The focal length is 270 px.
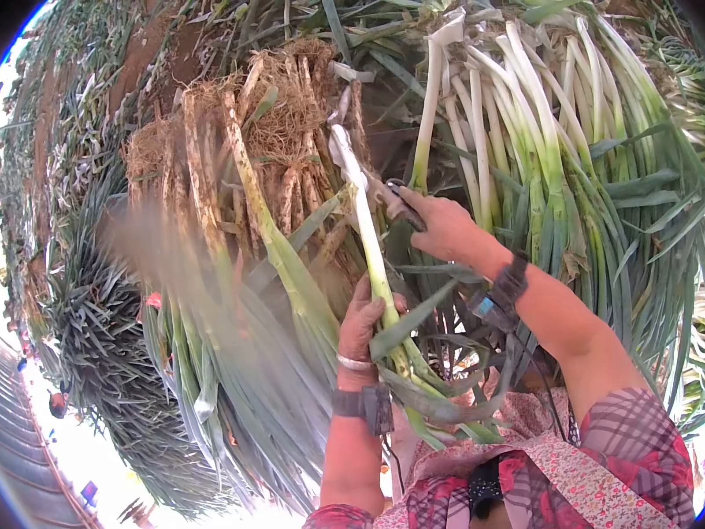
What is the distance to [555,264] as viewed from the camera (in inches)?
13.42

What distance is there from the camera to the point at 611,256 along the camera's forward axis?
30.1 centimetres

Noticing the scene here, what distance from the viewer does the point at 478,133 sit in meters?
0.433

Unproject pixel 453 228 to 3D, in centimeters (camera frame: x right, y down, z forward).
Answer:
(12.4, -4.5, 31.6)

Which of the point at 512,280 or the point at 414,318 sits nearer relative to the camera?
the point at 512,280

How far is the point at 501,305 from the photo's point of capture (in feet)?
0.982

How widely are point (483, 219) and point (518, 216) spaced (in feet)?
0.247

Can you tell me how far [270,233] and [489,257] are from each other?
289 millimetres

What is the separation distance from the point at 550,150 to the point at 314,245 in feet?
1.433

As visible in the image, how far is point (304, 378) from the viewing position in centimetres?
42.9

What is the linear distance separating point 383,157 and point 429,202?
1.755 ft

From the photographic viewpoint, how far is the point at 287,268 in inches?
15.00

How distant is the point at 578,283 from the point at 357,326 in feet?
1.249

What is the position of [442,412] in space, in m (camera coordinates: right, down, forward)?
(0.105, 0.172, 0.271)

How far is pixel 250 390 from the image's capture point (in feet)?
1.258

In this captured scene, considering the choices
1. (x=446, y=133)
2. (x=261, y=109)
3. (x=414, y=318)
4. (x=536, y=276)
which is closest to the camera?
(x=536, y=276)

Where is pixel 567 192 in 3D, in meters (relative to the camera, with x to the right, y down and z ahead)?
(0.331, -0.115, 0.313)

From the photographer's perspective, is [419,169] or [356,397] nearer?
[356,397]

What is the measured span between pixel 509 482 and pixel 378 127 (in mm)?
905

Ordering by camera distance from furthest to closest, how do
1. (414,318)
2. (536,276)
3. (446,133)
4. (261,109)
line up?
(446,133), (261,109), (414,318), (536,276)

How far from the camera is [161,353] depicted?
51.3 centimetres

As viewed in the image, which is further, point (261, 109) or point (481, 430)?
point (261, 109)

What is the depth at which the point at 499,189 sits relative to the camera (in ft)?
1.577
